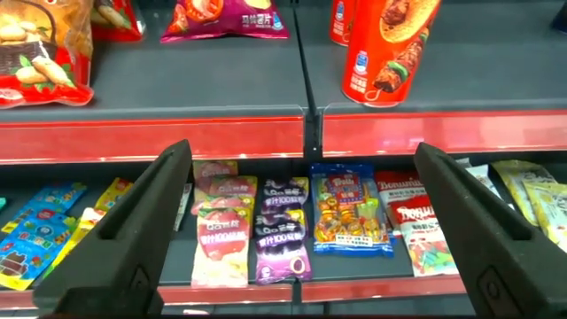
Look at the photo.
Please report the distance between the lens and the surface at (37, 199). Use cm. 69.6 centimetres
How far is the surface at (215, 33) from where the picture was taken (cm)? 37.2 centimetres
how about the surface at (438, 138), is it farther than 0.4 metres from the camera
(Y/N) N
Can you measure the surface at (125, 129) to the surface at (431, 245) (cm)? 58.2 centimetres
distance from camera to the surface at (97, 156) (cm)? 27.8 centimetres
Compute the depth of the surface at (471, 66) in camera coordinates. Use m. 0.332 metres
